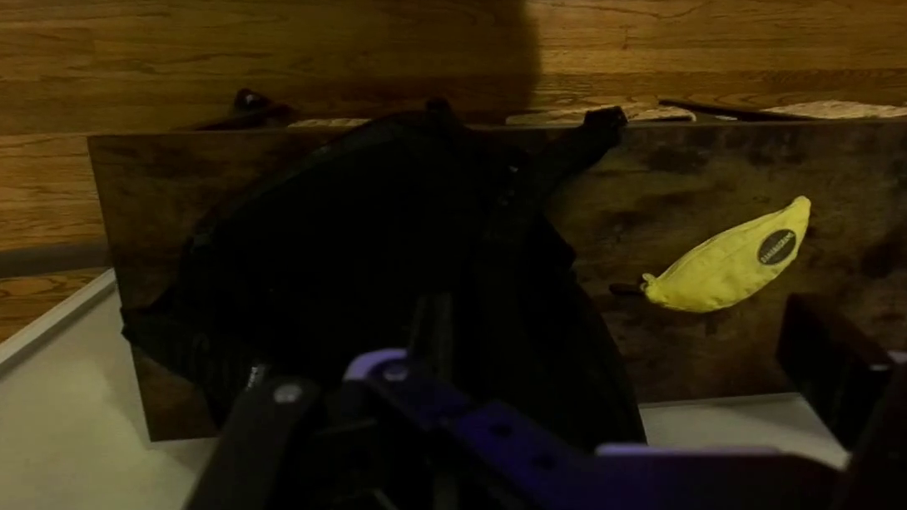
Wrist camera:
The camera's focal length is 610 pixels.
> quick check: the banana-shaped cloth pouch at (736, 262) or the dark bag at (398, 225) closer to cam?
The dark bag
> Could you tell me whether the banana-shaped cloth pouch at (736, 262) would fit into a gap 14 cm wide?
Yes
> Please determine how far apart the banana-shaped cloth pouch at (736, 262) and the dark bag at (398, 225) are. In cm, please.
Approximately 37.5 cm
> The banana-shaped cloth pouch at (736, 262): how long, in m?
Approximately 0.189 m
